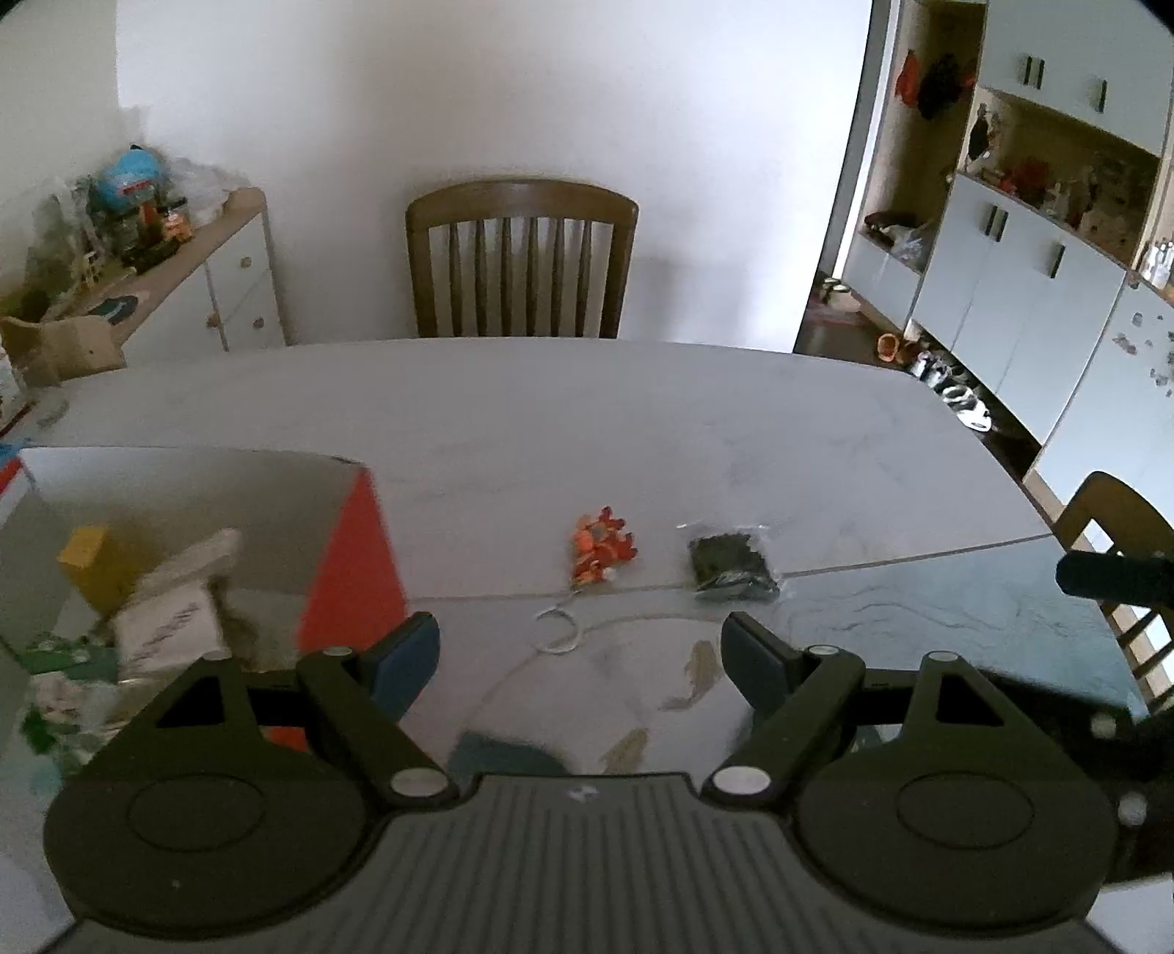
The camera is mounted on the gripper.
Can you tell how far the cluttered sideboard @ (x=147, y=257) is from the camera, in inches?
24.5 in.

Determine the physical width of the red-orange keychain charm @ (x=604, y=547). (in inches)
1.6 in.

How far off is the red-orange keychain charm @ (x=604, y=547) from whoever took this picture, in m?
0.332 m.

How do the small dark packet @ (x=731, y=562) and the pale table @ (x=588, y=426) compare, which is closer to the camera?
The small dark packet.

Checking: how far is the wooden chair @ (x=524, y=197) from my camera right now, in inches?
36.9 in.

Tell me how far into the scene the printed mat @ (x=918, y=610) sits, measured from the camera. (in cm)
32.3 cm.

